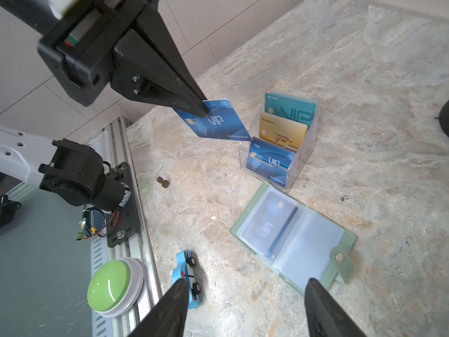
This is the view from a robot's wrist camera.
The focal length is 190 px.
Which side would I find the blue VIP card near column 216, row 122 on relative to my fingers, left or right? left
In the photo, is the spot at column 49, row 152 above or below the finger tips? above
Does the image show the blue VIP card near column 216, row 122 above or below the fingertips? above
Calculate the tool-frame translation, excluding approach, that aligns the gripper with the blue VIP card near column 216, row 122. 25 millimeters to the left, 50 millimeters up
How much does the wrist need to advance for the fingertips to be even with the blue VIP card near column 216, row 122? 139 millimeters
